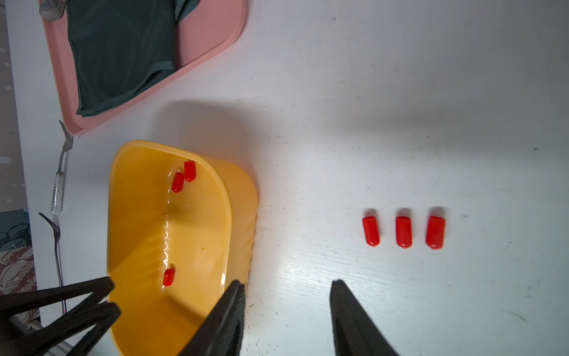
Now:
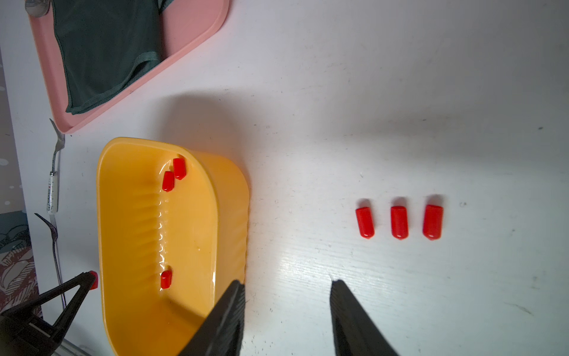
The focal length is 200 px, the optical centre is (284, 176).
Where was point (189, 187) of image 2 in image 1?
[198, 189]
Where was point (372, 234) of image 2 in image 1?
[377, 242]
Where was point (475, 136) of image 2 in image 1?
[475, 153]
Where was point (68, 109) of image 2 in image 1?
[78, 112]
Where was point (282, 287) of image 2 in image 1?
[288, 292]
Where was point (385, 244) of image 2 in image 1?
[389, 252]
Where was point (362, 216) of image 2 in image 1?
[369, 225]
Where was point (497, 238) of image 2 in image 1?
[495, 249]
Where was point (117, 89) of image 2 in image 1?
[130, 94]
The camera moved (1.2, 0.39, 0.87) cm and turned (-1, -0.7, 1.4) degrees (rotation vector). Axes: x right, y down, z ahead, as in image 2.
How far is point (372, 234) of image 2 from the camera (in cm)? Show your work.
Same point in image 1: (377, 242)
Lens distortion: small
With the camera's turn undone = (377, 242) rotated by (1, 0.7, -1.4) degrees = (381, 236)
Shift in x = 381 - 372 = 9 px, too small to triangulate
Depth ≈ 16.4 cm
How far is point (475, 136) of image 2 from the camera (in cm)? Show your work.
Same point in image 1: (475, 153)
Lens distortion: small
With the camera's turn undone = (475, 153) rotated by (1, 0.7, -1.4) degrees = (480, 144)
Shift in y = 144 - 136 = 8 px, too small to triangulate
Depth ≈ 13.9 cm
